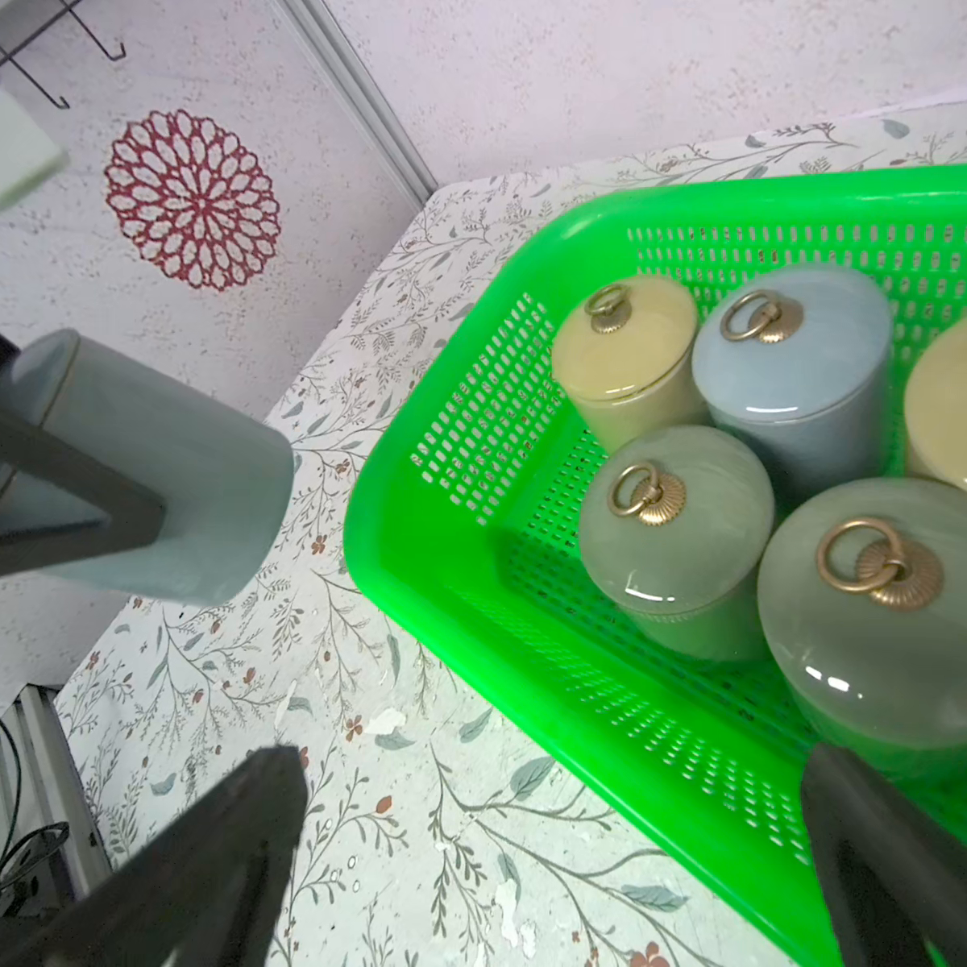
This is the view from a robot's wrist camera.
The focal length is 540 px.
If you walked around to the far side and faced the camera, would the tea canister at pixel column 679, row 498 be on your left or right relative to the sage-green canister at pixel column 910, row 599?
right

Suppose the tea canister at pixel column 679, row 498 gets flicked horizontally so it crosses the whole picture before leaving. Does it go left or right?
left

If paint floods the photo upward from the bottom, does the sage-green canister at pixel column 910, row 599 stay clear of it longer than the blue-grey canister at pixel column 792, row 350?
no

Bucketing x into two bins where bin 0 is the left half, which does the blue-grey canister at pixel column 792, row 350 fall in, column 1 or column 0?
column 1

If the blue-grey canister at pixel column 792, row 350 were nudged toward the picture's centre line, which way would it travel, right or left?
left

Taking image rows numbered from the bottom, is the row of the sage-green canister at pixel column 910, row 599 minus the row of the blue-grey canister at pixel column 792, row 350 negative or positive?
negative

